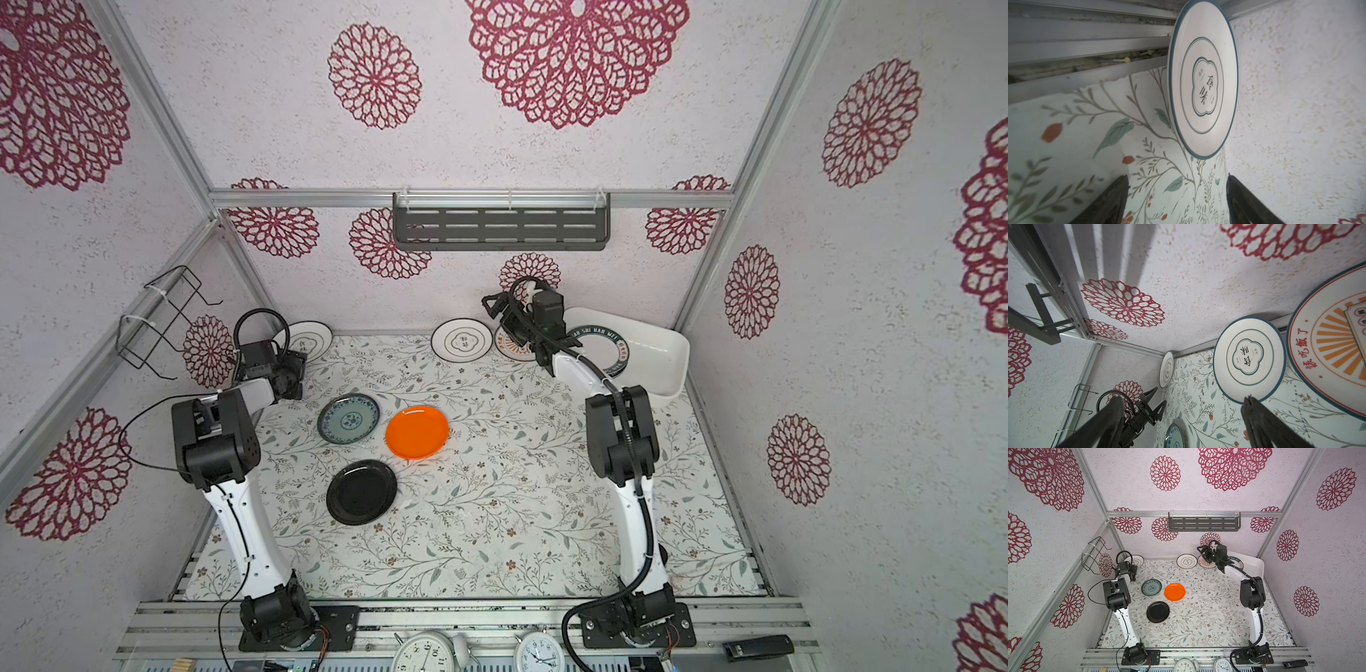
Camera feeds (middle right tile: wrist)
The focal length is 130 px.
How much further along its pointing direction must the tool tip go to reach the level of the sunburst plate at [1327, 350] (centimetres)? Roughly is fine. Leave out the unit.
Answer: 8
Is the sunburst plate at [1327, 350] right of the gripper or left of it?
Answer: right
